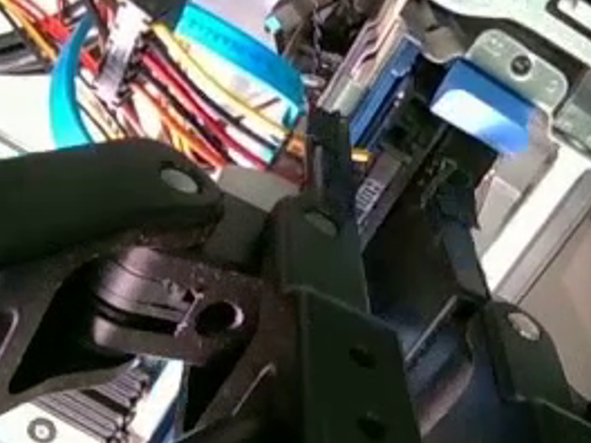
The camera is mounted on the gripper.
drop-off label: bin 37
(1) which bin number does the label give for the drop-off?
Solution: bin 37
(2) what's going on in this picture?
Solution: a black gripper is held over what looks like the inside of a computer or similar electronics, with colorful wires, a blue ribbon-like strip and metal parts.
(3) What's the real length of the object at [475, 104], longest dimension, in centimeters?
Solution: It measures roughly 1.7 cm.
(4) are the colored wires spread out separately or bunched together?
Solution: they're bunched together in a bundle.
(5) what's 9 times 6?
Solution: 54
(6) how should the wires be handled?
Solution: gently, without yanking them
